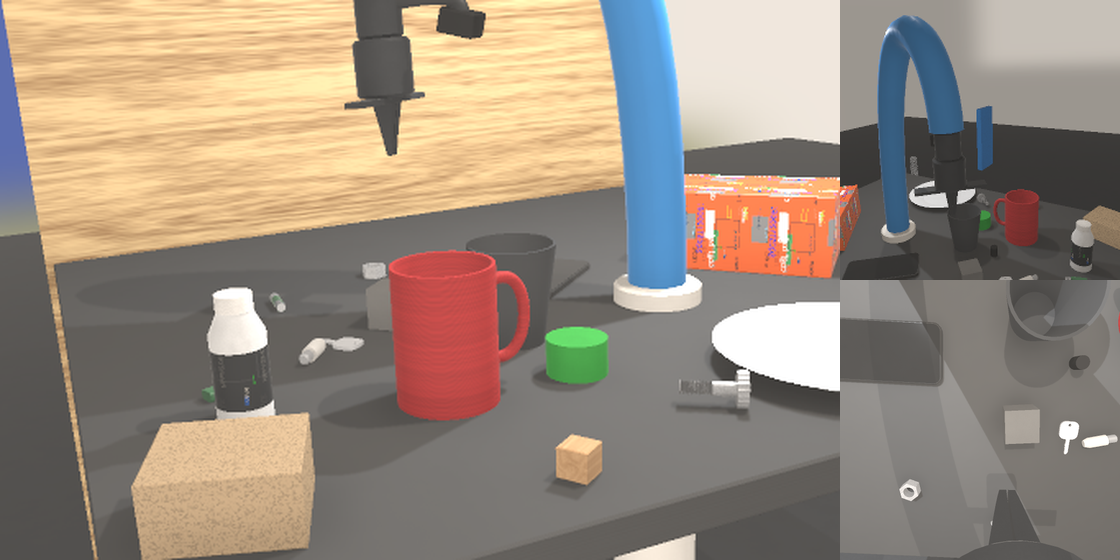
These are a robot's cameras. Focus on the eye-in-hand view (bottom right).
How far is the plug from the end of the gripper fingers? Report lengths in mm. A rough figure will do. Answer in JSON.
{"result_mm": 210}
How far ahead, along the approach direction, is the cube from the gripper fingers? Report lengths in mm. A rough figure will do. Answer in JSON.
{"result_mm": 128}
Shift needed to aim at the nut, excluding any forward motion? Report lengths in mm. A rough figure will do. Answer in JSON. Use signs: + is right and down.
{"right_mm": -137, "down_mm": 118}
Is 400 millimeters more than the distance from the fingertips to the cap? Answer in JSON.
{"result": true}
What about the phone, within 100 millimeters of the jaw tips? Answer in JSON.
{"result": false}
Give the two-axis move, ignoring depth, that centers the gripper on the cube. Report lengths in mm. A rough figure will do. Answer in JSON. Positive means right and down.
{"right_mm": 25, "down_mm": -6}
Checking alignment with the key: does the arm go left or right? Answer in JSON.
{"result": "right"}
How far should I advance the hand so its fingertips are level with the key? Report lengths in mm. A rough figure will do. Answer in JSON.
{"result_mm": 167}
